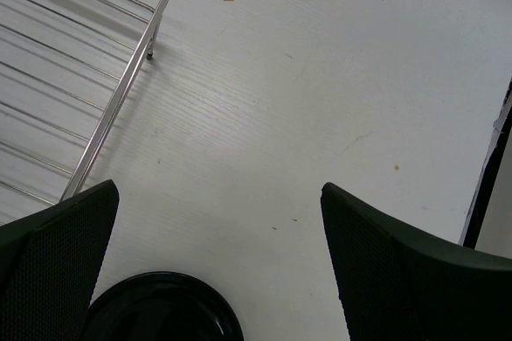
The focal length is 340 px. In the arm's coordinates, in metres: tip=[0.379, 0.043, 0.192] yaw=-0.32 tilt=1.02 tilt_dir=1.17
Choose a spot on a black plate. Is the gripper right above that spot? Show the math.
Black plate: pixel (156, 313)
Where the gripper would land: (201, 192)
Error right in the image ≈ -0.037 m
Error up in the image ≈ -0.107 m
Image right, in the arm's axes = (cos(yaw), sin(yaw)) = (cos(-0.32), sin(-0.32)) = (0.949, -0.315)
Image up, in the arm's axes = (-sin(yaw), cos(yaw)) = (0.315, 0.949)
Move = error right × image right + error up × image up = -0.037 × (0.949, -0.315) + (-0.107) × (0.315, 0.949) = (-0.069, -0.090) m
Goal = tip + move = (0.379, 0.043) + (-0.069, -0.090) = (0.310, -0.047) m
Length of the move = √((-0.069)² + (-0.090)²) = 0.113 m
Lined up (within 0.02 m)? 0.113 ≥ 0.02, so no
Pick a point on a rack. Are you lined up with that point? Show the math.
Rack: pixel (55, 32)
Where the gripper would land: (201, 192)
Error right in the image ≈ -0.142 m
Error up in the image ≈ 0.148 m
Image right, in the arm's axes = (cos(yaw), sin(yaw)) = (cos(-0.32), sin(-0.32)) = (0.949, -0.315)
Image up, in the arm's axes = (-sin(yaw), cos(yaw)) = (0.315, 0.949)
Move = error right × image right + error up × image up = -0.142 × (0.949, -0.315) + 0.148 × (0.315, 0.949) = (-0.088, 0.185) m
Goal = tip + move = (0.379, 0.043) + (-0.088, 0.185) = (0.291, 0.228) m
Length of the move = √((-0.088)² + 0.185²) = 0.205 m
Lined up (within 0.02 m)? 0.205 ≥ 0.02, so no
